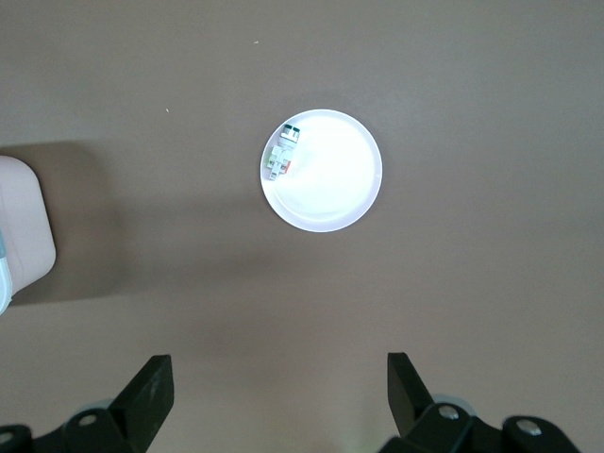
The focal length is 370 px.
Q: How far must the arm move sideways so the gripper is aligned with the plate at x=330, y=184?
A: right: 56 millimetres
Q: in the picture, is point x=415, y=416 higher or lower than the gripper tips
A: lower
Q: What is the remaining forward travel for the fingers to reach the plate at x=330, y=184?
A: 419 millimetres
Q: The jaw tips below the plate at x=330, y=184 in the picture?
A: yes
